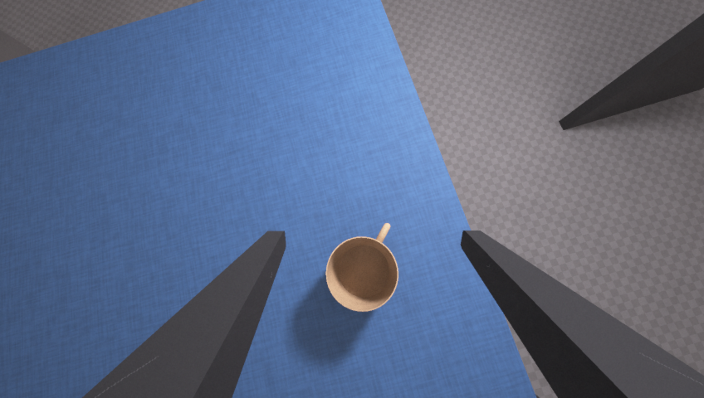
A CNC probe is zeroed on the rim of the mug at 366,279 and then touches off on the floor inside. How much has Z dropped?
7 centimetres
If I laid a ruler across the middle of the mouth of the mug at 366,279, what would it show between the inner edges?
9 centimetres
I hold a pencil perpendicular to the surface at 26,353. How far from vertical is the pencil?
0°
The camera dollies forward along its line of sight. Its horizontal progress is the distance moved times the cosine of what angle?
77°
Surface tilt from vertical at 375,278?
90°
